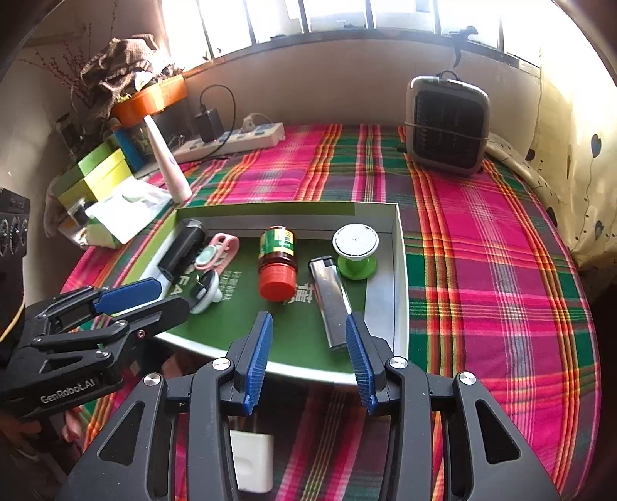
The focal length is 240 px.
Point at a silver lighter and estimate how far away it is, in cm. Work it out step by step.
Position in the image: (332, 300)
Edges: (318, 305), (348, 298)
Apparent span = sqrt((348 - 318)^2 + (305 - 298)^2) = 31 px
Real span ≈ 2.2 cm
Depth = focal length * real span / apparent span = 240 * 2.2 / 31 = 17.0 cm
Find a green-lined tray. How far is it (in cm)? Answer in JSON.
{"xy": [300, 343], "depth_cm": 16.1}
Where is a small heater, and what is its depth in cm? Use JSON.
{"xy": [446, 124], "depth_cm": 22.8}
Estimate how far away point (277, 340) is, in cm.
16.4
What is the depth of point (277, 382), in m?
0.144
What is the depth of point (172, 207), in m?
0.318
